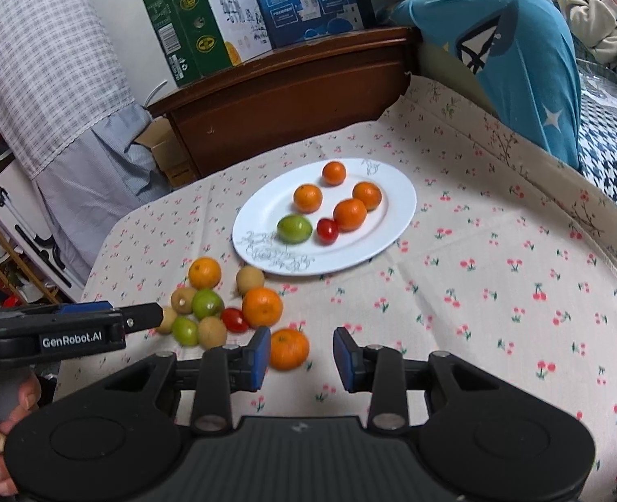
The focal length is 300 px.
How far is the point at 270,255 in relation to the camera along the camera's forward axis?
0.292 m

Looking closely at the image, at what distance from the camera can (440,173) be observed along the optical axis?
0.343 metres

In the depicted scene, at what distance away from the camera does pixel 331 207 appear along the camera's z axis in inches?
13.33

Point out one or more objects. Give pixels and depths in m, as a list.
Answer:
- white plate (401, 217): 0.281 m
- lone orange (289, 349): 0.197 m

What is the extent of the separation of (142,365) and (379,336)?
0.169 metres

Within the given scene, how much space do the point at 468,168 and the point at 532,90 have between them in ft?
0.471

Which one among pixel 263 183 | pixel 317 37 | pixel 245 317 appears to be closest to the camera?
pixel 245 317

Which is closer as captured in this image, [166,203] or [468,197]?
[468,197]

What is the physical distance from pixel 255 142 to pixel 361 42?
263 millimetres

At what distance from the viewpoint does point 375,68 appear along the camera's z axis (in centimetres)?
43.6

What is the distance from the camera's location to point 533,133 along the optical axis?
21.0 cm

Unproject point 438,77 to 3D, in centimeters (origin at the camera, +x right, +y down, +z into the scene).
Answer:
(19.6, -26.2, 37.1)

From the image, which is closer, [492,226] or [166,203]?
[492,226]

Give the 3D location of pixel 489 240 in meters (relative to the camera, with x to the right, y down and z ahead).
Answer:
(0.166, -0.011, 0.241)

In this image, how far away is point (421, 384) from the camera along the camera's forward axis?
0.290 feet

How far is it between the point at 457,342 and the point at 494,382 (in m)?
0.134

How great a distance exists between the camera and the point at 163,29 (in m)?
0.366

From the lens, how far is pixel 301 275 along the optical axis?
0.278m
